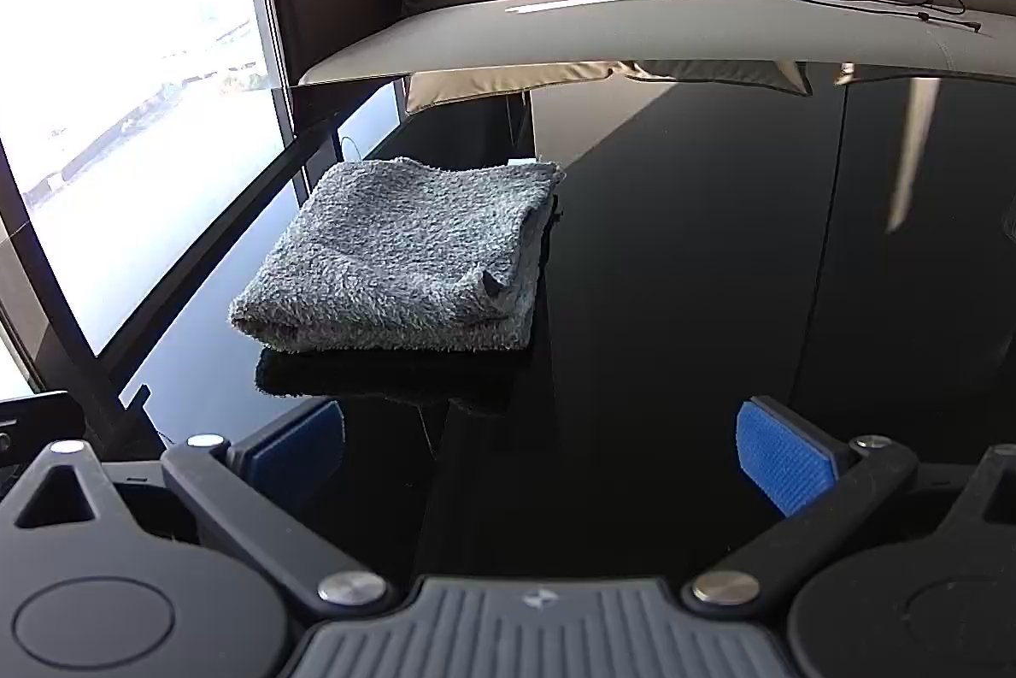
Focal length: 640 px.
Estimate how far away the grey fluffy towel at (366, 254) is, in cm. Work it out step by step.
Actual size ≈ 12.9 cm
Endpoints: (268, 256), (538, 253)
Apparent size = √((538 − 268)² + (256 − 253)²) = 270 px
Distance = focal length × actual size ÷ apparent size = 640 × 12.9 ÷ 270 = 30.6 cm
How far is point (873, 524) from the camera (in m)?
0.071
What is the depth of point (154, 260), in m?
0.343
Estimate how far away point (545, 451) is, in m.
0.206
